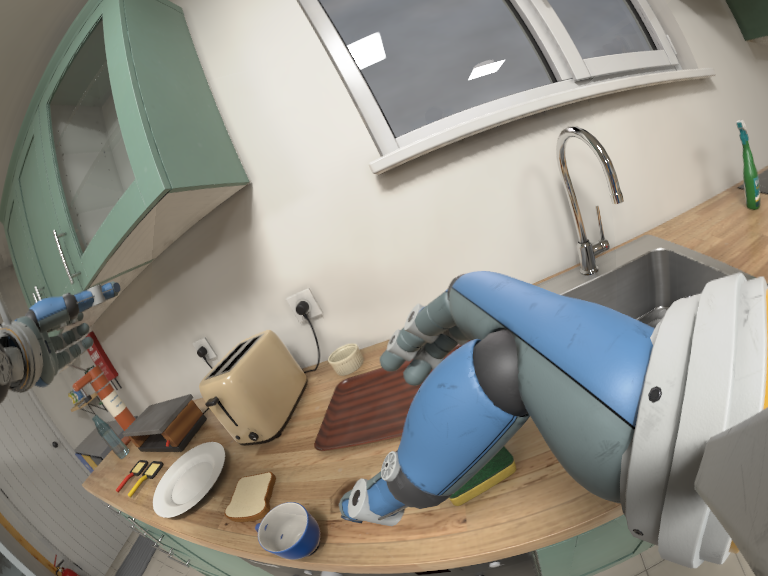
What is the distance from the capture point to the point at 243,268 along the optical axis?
0.813 m

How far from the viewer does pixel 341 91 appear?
621 millimetres

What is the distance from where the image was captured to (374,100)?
2.283ft

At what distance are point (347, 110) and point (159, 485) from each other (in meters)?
1.096

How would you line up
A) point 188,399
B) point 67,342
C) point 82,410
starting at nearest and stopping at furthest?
point 67,342, point 188,399, point 82,410

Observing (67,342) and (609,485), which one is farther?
(67,342)

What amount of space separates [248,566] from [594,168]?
1.456 meters

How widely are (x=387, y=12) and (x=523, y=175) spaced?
2.431 m

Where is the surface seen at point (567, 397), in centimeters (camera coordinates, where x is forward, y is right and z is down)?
(7.0, 5.3, 3.1)

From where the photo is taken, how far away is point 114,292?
0.351 metres

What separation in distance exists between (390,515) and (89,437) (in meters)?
2.698

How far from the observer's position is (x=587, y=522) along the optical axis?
193 mm

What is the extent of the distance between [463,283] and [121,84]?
0.758 m

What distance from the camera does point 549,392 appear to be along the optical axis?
77 mm

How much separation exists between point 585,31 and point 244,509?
12.337ft

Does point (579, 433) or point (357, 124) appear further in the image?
point (357, 124)

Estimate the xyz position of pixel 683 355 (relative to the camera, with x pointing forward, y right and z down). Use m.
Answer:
(0.043, 0.071, 0.016)

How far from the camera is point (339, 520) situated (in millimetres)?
339

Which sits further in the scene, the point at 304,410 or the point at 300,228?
the point at 300,228

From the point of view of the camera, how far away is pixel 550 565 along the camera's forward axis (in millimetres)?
331

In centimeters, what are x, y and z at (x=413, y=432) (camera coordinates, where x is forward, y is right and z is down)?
(12.1, 1.3, 6.4)

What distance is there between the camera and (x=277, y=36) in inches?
22.37

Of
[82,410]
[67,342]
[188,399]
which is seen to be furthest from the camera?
[82,410]
